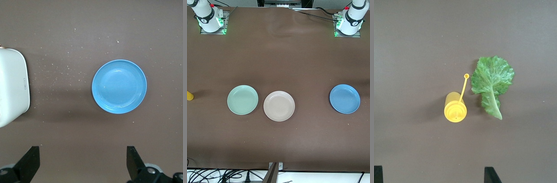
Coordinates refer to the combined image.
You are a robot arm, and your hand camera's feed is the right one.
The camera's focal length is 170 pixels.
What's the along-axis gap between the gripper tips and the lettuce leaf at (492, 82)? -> 12.3 inches
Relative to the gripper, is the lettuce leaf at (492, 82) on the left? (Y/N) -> N
